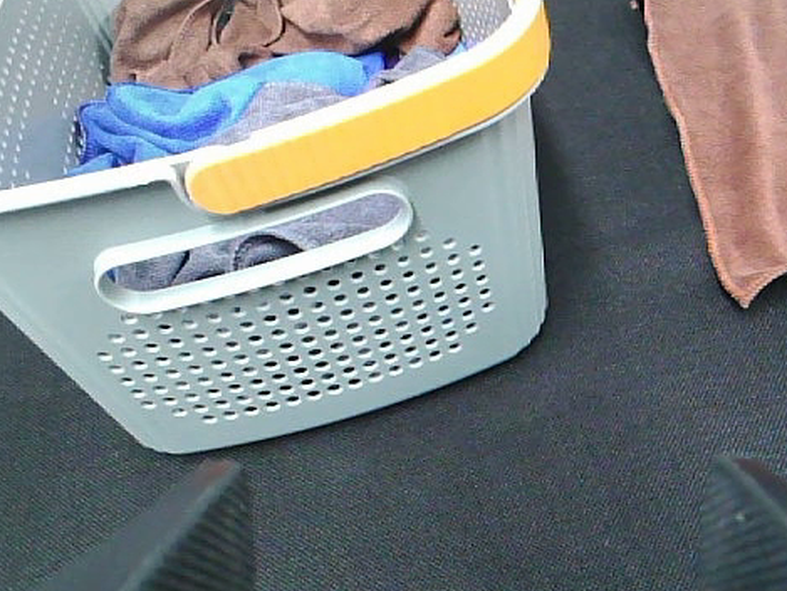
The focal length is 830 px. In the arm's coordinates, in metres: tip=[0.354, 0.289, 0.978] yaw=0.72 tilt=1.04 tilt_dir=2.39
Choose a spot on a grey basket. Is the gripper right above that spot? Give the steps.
Grey basket: at (328, 339)
Where the gripper would land: below the picture
Error right in the picture ≈ -0.092 m
Error up in the picture ≈ 0.167 m
Picture right, in the arm's axes = (cos(yaw), sin(yaw)) = (cos(0.72), sin(0.72)) = (0.752, 0.659)
Picture up, in the arm's axes = (-sin(yaw), cos(yaw)) = (-0.659, 0.752)
Move = error right × picture right + error up × picture up = -0.092 × (0.752, 0.659) + 0.167 × (-0.659, 0.752) = (-0.179, 0.065) m
Goal = tip + move = (0.354, 0.289) + (-0.179, 0.065) = (0.175, 0.354) m
Length of the move = √((-0.179)² + 0.065²) = 0.190 m
Lined up (within 0.02 m)? 0.190 ≥ 0.02, so no
